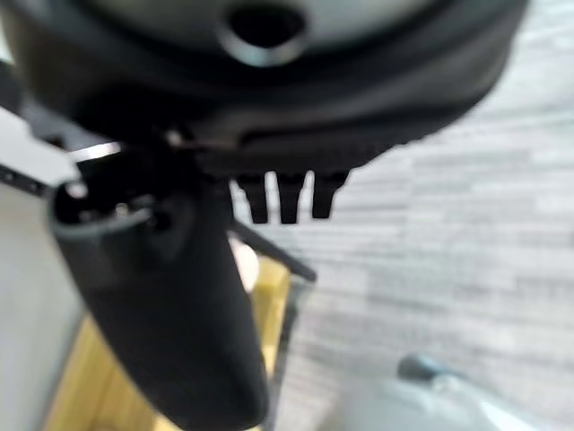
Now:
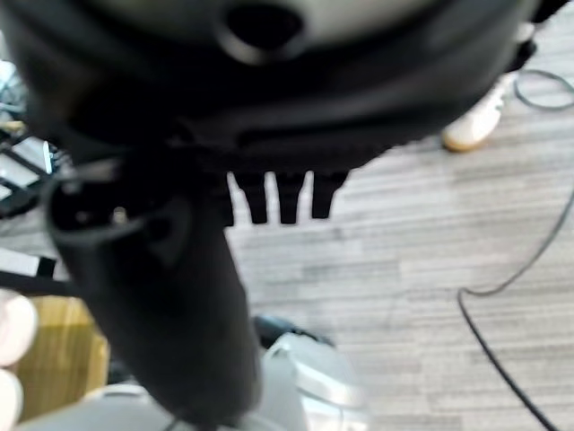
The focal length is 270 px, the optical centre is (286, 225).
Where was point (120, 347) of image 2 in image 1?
on the gripper
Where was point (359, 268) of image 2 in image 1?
out of view
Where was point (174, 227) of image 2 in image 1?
on the gripper
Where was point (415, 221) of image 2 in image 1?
out of view
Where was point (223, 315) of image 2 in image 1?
on the gripper
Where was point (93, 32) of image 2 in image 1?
on the gripper
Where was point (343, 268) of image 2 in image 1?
[565, 286]
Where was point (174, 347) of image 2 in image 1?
on the gripper
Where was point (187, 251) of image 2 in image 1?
on the gripper
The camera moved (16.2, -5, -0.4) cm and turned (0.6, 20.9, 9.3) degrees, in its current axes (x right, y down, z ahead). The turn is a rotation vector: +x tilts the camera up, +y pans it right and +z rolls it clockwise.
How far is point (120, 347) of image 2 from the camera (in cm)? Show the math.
In image 1: it moves with the camera, so can't triangulate
Depth by eye ≈ 7.0 cm
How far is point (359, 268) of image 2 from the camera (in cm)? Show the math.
In image 1: out of view, so can't triangulate
Depth by eye ≈ 57.6 cm
